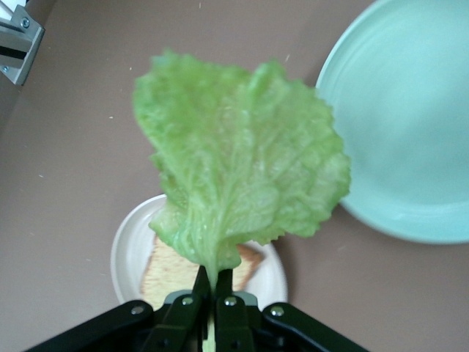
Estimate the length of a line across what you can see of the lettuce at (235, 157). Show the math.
True size ≈ 12.4 cm
Endpoints: (182, 55), (276, 237)
Apparent size = sqrt((276 - 182)^2 + (237 - 55)^2) = 205 px
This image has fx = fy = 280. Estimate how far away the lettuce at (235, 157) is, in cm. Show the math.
Distance = focal length * true size / apparent size = 280 * 12.4 / 205 = 16.9 cm
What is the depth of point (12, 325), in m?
0.441
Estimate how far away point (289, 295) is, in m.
0.302
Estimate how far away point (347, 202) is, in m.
0.244
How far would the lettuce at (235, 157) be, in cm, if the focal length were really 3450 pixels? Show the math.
Distance = focal length * true size / apparent size = 3450 * 12.4 / 205 = 208.7 cm
